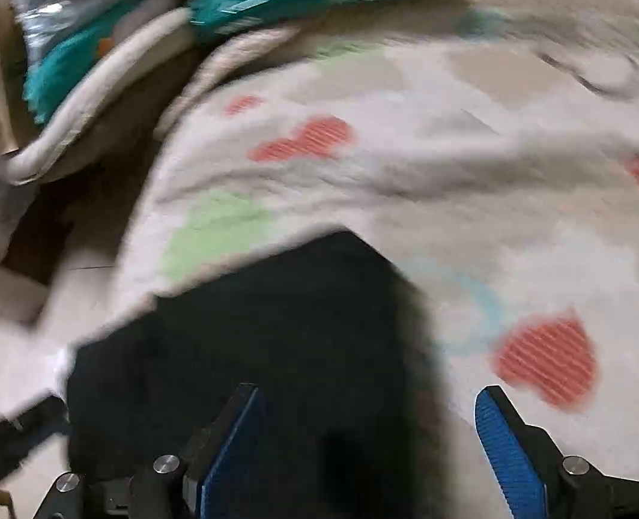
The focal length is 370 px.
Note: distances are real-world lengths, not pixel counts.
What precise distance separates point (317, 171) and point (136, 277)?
188 mm

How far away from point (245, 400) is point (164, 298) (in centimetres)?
13.6

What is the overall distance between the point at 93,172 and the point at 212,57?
3.009 feet

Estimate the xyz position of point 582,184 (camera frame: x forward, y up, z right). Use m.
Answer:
(0.211, 0.058, 0.183)

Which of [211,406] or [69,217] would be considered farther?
[69,217]

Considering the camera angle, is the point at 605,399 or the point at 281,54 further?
the point at 281,54

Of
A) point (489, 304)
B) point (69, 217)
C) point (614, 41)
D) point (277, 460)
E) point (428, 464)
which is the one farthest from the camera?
point (69, 217)

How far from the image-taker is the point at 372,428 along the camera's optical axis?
144 mm

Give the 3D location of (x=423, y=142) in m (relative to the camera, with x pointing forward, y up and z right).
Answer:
(0.250, 0.085, 0.073)

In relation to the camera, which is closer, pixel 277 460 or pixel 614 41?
pixel 277 460

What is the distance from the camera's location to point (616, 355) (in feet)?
0.527

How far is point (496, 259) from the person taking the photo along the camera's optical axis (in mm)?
216

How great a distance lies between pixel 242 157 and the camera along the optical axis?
32.6 centimetres

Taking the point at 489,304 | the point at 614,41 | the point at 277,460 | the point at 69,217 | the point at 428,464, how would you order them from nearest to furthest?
the point at 277,460
the point at 428,464
the point at 489,304
the point at 614,41
the point at 69,217

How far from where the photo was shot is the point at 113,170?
3.896ft

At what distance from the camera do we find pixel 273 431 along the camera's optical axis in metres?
0.147

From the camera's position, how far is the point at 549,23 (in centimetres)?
31.1

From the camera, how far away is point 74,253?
100.3 cm

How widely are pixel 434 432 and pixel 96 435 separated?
0.192 meters

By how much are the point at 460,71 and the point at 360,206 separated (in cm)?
18.6

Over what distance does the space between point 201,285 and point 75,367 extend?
10.3 cm

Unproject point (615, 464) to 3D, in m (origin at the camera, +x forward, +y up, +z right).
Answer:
(0.130, -0.111, 0.160)

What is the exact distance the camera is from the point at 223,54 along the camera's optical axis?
16.99 inches
